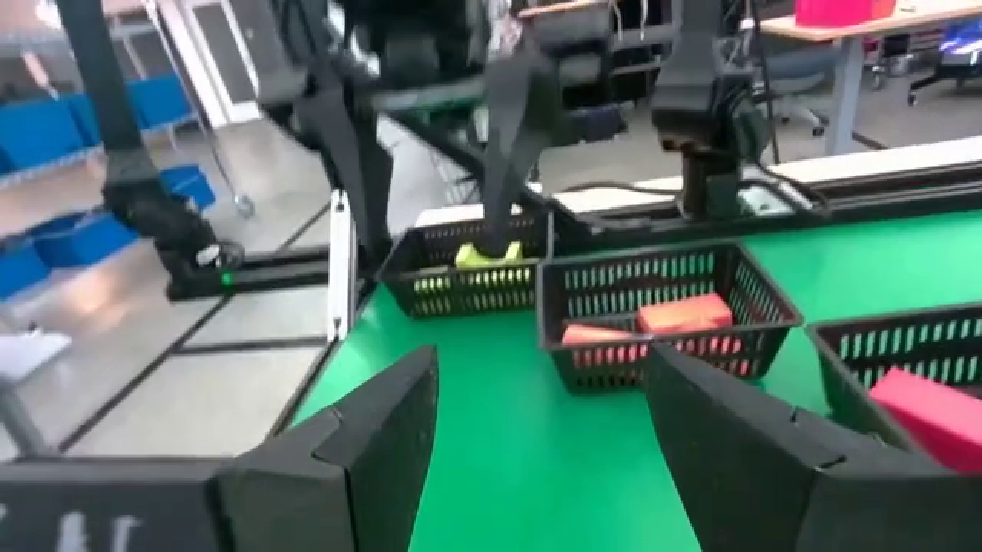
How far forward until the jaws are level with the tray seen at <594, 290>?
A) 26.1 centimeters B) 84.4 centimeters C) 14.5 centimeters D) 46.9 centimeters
A) 26.1 centimeters
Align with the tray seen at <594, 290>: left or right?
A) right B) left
A) right
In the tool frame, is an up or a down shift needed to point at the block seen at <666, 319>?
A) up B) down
B) down
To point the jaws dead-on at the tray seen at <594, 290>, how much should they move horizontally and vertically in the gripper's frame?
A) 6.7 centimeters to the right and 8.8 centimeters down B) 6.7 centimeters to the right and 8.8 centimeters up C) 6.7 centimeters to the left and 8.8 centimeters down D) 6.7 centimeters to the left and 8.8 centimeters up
A) 6.7 centimeters to the right and 8.8 centimeters down
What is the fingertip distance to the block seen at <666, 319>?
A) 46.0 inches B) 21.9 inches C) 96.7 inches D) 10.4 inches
D) 10.4 inches
